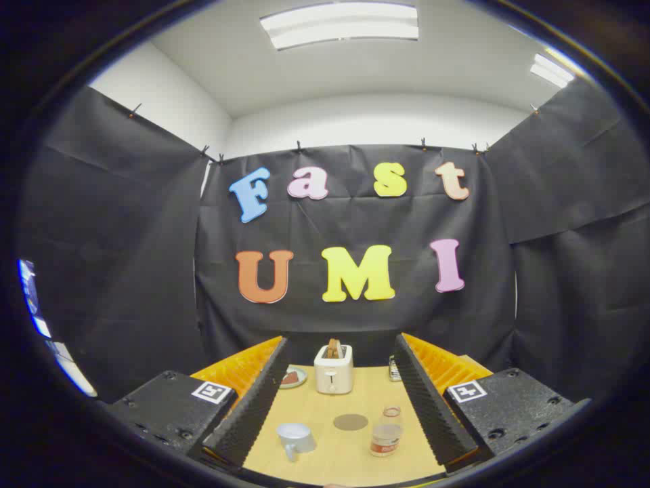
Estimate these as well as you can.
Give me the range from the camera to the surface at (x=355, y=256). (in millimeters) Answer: 1082 millimeters
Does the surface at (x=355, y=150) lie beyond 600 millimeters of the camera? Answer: yes
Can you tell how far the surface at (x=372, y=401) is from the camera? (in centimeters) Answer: 52.5 centimeters
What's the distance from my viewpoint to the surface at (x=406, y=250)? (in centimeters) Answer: 105.3 centimeters
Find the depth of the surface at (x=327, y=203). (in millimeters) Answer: 1185 millimeters
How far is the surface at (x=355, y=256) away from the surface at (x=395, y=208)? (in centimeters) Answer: 36.9 centimeters
